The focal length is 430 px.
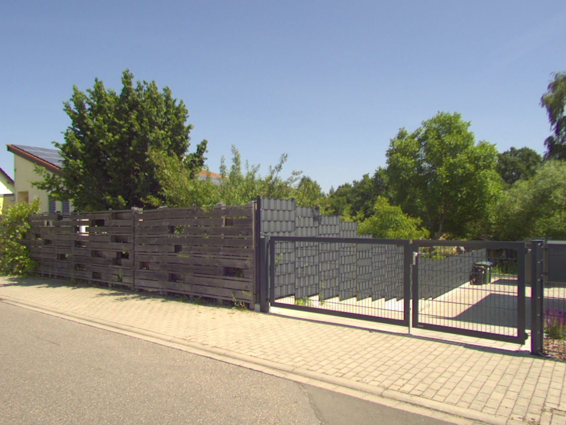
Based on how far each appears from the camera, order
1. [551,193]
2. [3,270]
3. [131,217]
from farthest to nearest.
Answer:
[551,193]
[3,270]
[131,217]

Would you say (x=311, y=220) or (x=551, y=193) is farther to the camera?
(x=551, y=193)

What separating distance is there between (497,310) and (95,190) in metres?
14.5

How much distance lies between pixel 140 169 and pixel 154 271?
12.5 feet

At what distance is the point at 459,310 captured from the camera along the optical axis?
1617cm

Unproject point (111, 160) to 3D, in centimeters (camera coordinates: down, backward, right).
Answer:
(-120, -993, -407)

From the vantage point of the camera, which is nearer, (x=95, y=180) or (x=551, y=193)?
(x=95, y=180)

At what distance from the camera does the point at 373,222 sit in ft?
90.3

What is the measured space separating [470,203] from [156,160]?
29.6 m

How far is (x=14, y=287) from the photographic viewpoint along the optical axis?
1053cm

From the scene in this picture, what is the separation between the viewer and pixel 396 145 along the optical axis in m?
35.2

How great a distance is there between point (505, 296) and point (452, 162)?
1437cm

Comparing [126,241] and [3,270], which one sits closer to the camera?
[126,241]

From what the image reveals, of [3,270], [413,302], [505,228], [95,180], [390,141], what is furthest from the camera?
[390,141]

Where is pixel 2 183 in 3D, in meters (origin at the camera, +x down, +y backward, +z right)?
(-2.70, -38.96, -26.54)

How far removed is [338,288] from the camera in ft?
33.1

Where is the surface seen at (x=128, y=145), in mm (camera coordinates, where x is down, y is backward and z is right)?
(-1614, -10462, -3837)

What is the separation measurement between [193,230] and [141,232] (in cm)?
174

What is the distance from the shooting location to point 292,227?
8443 millimetres

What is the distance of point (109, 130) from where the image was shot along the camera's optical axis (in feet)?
33.9

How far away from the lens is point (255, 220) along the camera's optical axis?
301 inches

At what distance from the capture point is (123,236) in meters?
9.79

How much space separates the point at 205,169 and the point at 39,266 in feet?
22.1
